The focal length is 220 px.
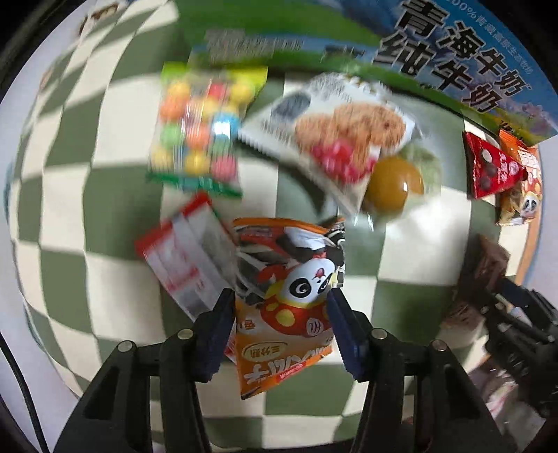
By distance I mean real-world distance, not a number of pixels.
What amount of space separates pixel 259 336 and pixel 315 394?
0.378ft

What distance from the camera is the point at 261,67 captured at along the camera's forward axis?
111 millimetres

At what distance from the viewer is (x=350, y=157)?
0.099m

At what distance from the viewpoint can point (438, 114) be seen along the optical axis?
0.111 meters

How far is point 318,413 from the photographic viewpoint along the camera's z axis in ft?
0.532

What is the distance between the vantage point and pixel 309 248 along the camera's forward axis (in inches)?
4.12

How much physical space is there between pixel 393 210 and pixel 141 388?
153mm

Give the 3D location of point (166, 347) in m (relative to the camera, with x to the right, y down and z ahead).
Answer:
(-0.040, 0.040, 0.061)

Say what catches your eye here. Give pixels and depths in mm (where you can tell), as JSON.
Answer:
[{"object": "box", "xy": [453, 59]}, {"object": "cookie packet", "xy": [334, 132], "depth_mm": 102}, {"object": "candy bag", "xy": [202, 128], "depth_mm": 118}, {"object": "white-and-red packet", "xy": [184, 258], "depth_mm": 129}, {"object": "checked cloth", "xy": [104, 264], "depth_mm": 131}, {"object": "panda packet", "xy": [286, 299], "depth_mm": 103}]

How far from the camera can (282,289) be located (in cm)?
10.2

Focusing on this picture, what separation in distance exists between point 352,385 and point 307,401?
0.147 ft

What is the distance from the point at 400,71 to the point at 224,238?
0.162 metres

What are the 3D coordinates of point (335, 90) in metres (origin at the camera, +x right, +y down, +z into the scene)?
(0.035, -0.091, 0.109)

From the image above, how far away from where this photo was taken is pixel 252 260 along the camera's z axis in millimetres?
102

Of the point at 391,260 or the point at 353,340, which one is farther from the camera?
the point at 391,260

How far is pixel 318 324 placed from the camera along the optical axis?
11.0cm

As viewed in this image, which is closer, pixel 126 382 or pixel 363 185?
pixel 126 382
